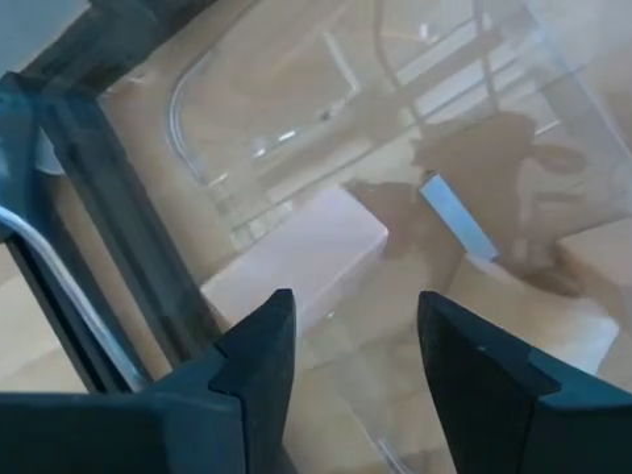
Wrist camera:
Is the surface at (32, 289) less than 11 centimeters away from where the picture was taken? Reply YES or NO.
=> NO
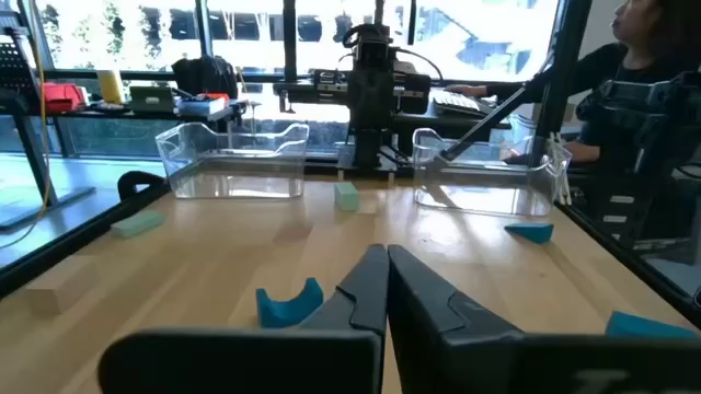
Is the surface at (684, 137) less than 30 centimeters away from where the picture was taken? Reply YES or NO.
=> NO
